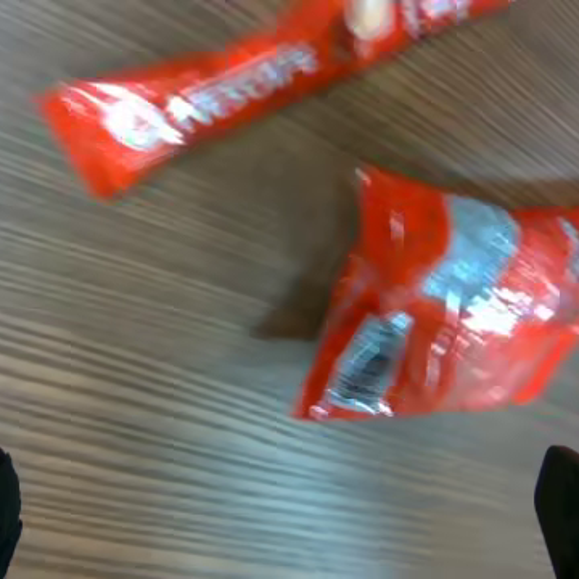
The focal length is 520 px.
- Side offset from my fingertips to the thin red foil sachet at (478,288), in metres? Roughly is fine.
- Around 0.08m right.
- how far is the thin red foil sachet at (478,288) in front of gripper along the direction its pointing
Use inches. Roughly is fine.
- Approximately 4in.
